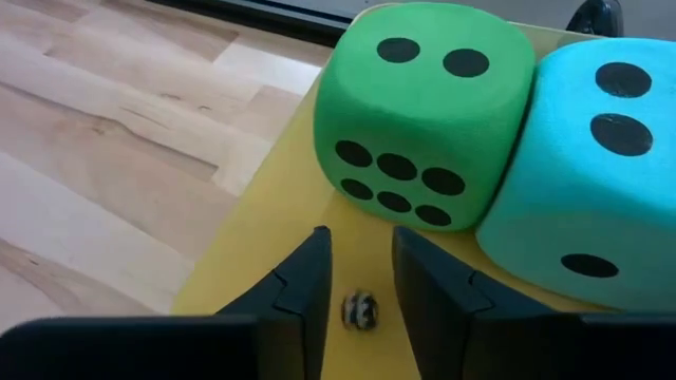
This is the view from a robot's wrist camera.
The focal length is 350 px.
Sweeping a ruler's edge top-to-bottom across the picture, which object does it meet first, the green die at pixel (424, 116) or the small speckled bead at pixel (359, 309)? The green die
If a scanner moves across this frame left to right, which of the teal die at pixel (581, 181) or the small speckled bead at pixel (359, 309) gets scanned earlier? The small speckled bead
Which way would a fan aimed from the green die at pixel (424, 116) at the teal die at pixel (581, 181) push the air, right or left as seen by the camera? Right
